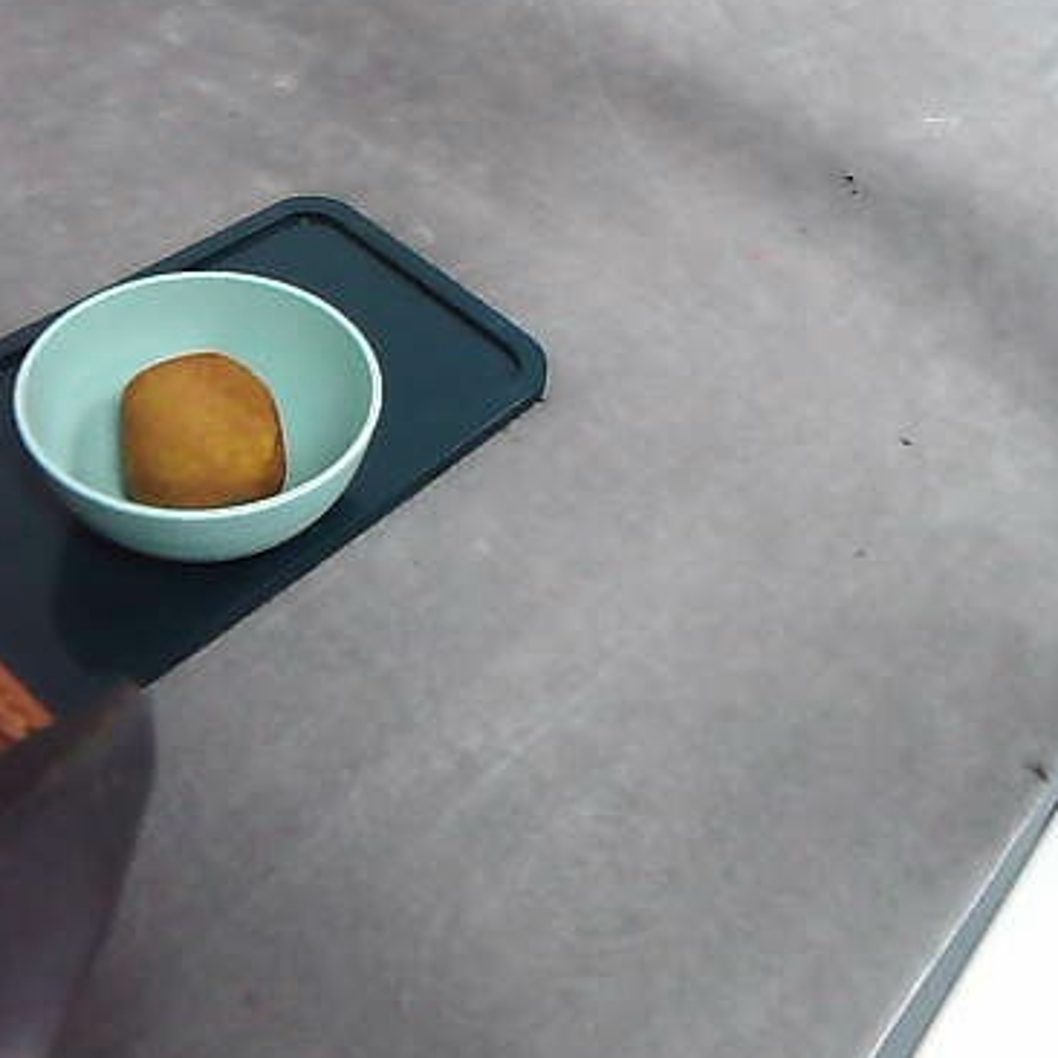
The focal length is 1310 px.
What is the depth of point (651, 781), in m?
0.45
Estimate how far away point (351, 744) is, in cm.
44.2
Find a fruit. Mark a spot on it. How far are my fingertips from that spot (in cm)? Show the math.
Where the fingertips would meet: pixel (653, 715), depth ≈ 12.3 cm
Fruit: pixel (200, 432), depth ≈ 46.2 cm
Ahead = object depth − fingertip depth = 46.2 − 12.3 = 33.9 cm
Right of the fingertips ≈ -15.6 cm
Down from the fingertips ≈ -1.9 cm
Distance = √(ahead² + right² + down²) = √(33.9² + (-15.6)² + (-1.9)²) = 37.4 cm
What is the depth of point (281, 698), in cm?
45.0
